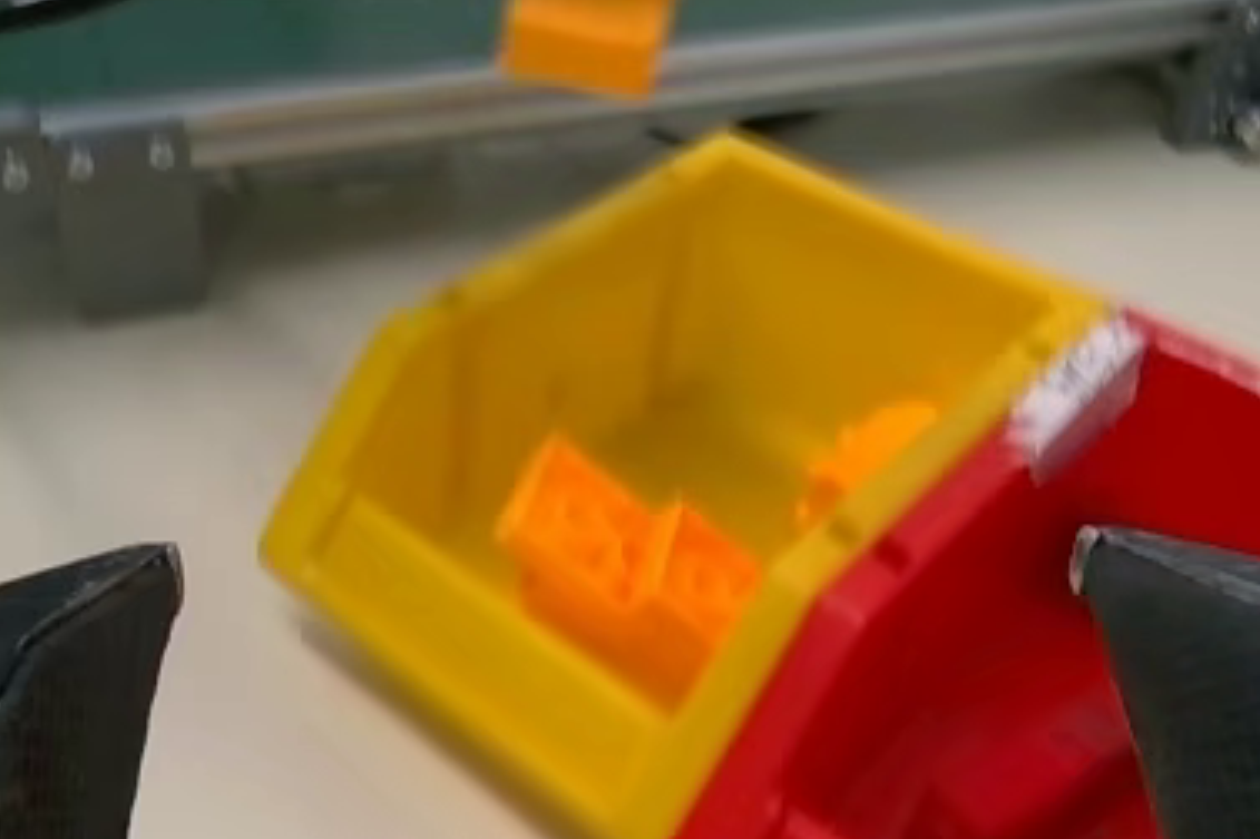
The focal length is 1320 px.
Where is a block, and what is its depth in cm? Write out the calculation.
Pixel: (593, 5)
Endpoints: (505, 2), (666, 34)
Span in the image = √((666 − 505)² + (34 − 2)²) = 164 px
Actual span ≈ 2.9 cm
Depth = focal length × actual span ÷ span in the image = 1320 × 2.9 ÷ 164 = 23.3 cm
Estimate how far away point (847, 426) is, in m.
0.374
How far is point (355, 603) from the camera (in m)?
0.288
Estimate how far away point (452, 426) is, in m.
0.314
